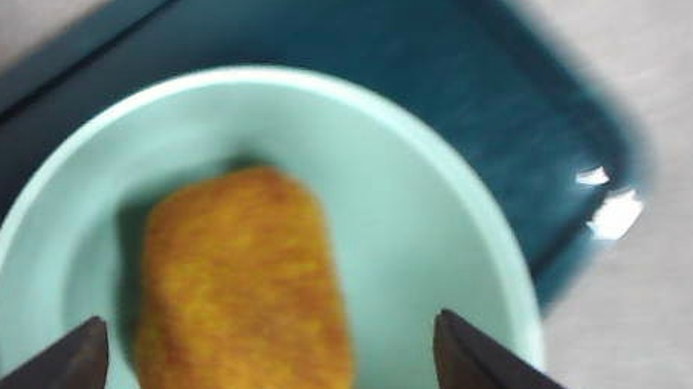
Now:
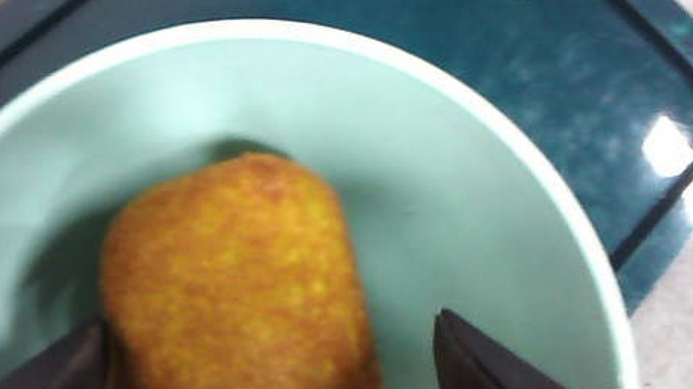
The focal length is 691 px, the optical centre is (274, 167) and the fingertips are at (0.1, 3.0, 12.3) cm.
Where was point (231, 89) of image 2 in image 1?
[242, 118]
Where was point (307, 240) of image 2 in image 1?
[302, 230]
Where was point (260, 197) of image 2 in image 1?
[268, 197]
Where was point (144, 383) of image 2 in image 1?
[178, 328]
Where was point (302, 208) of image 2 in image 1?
[299, 207]
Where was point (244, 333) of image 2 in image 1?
[256, 294]
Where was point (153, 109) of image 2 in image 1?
[184, 130]
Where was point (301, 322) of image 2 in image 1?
[297, 289]
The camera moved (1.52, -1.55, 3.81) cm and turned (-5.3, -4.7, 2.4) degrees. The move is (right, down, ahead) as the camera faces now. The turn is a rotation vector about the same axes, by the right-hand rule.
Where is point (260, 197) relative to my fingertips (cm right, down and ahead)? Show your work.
In image 1: (268, 197)
Lens distortion: small
Corrected for the turn = (268, 197) rotated by (5.3, 4.7, -2.4) degrees = (325, 132)
Shift in x = 325 - 260 = 65 px
Pixels from centre = 325 - 274 = 51 px
Depth = (focal length × move right - pixels from centre × move ahead) / shift = (691 × 1.52 - 51 × 3.81) / 65 = (1050.32 - 194.31) / 65 = 856.01 / 65 = 13.2 cm
Right of the camera = (x - centre x) × depth / focal length = (260 - 274) × 13.2 / 691 = -0.3 cm
Down from the camera = (y - centre y) × depth / focal length = (197 - 167) × 13.2 / 691 = 0.6 cm
Offset = (right, down, depth) - fingertips = (-0.3, 0.6, 13.2) - (0.1, 3.0, 12.3) = (-0.4, -2.4, 0.9) cm
If I closed now, would that point be between the fingertips? no
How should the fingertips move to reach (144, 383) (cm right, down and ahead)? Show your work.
In image 1: (178, 328)
Lens distortion: small
Corrected for the turn = (178, 328) rotated by (5.3, 4.7, -2.4) degrees = (242, 263)
Shift in y = 263 - 383 = -120 px
Pixels from centre = 263 - 167 = 96 px
Depth = (focal length × move down - pixels from centre × move ahead) / shift = (691 × (-1.55) - 96 × 3.81) / (-120) = (-1071.05 - 365.76) / (-120) = -1436.81 / (-120) = 12.0 cm
Right of the camera = (x - centre x) × depth / focal length = (144 - 274) × 12.0 / 691 = -2.3 cm
Down from the camera = (y - centre y) × depth / focal length = (383 - 167) × 12.0 / 691 = 3.8 cm
Offset = (right, down, depth) - fingertips = (-2.3, 3.8, 12.0) - (0.1, 3.0, 12.3) = (-2.4, 0.8, -0.3) cm
If I closed now, would that point be between the fingertips? maybe
